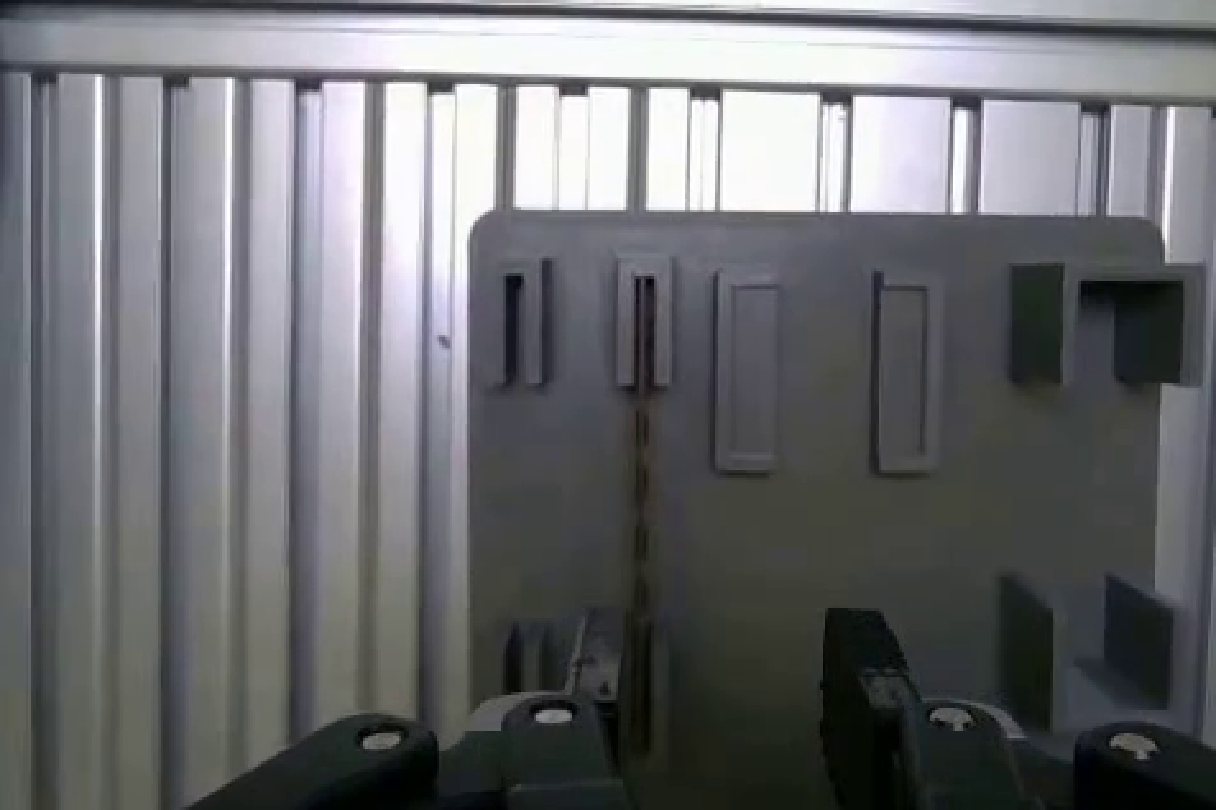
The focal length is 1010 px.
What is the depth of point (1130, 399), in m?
0.30
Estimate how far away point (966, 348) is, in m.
0.30
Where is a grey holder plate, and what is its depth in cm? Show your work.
Location: (908, 405)
Edge pixels: (470, 557), (1150, 564)
Size in pixels = √((1150 - 470)² + (564 - 557)²) = 680 px
Physical size ≈ 20.4 cm
Distance from the camera = focal length · physical size / size in pixels = 1010 · 20.4 / 680 = 30.3 cm
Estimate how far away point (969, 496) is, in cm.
30.1
